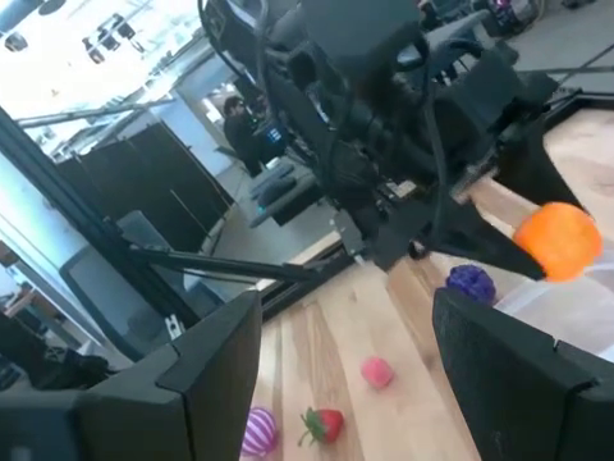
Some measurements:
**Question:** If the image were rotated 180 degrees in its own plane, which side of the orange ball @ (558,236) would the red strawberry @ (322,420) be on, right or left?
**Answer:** right

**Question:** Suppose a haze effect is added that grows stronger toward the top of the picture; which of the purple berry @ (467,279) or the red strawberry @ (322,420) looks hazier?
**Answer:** the purple berry

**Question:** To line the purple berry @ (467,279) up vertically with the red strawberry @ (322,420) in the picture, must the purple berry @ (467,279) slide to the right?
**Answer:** no

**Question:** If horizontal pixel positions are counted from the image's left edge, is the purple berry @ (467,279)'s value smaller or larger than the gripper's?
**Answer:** larger

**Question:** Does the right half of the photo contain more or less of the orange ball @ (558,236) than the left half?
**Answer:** more

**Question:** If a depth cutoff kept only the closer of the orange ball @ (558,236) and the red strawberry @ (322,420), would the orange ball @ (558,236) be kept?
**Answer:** yes

